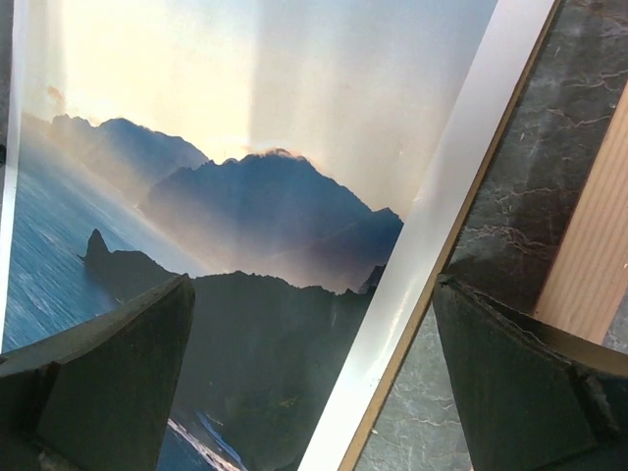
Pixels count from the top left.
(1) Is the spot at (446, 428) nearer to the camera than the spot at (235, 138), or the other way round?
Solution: spot at (446, 428)
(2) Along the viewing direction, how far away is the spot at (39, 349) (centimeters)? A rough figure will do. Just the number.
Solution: 8
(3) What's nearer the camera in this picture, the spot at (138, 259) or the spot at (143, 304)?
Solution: spot at (143, 304)
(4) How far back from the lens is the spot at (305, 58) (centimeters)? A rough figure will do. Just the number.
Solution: 17
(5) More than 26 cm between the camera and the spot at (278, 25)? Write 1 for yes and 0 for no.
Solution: 0
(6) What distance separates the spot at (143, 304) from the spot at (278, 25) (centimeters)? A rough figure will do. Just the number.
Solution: 12
